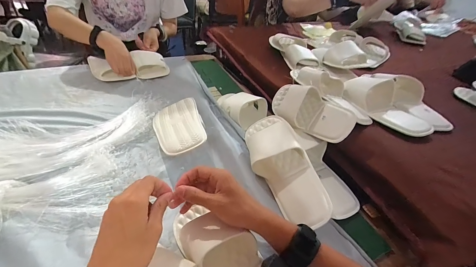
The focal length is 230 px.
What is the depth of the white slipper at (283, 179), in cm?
48.1
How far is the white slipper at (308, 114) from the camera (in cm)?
53.9
